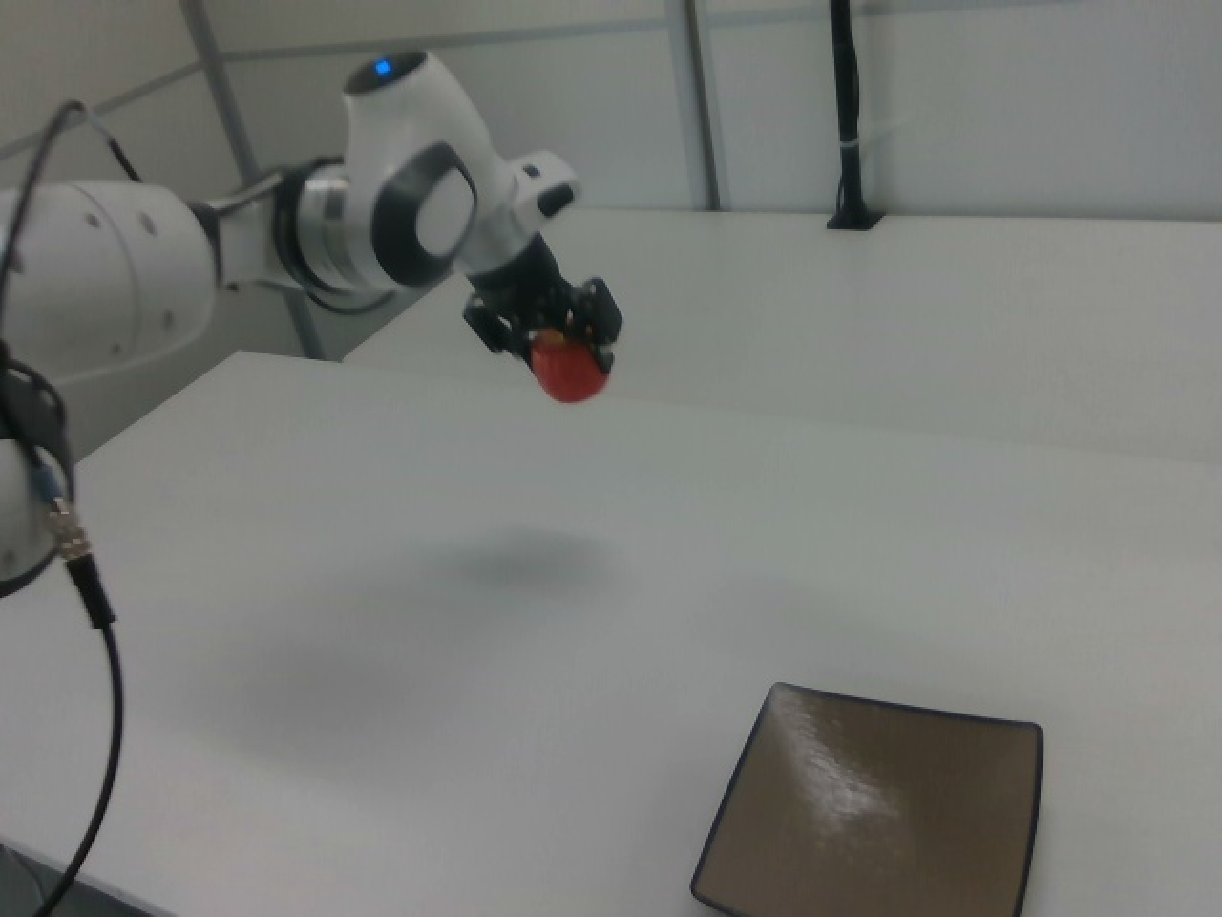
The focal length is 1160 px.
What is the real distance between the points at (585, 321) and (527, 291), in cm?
8.8
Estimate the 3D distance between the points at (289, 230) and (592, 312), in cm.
27.6
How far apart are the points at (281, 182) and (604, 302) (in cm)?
29.5
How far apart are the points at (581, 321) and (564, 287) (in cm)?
4.0
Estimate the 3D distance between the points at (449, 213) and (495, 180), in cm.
8.1
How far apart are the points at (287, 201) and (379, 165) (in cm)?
8.3
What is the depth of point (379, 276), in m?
0.85
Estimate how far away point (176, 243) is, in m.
0.66
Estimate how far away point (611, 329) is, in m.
1.04
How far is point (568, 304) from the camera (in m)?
1.02
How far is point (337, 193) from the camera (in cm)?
83.8
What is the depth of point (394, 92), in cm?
83.7
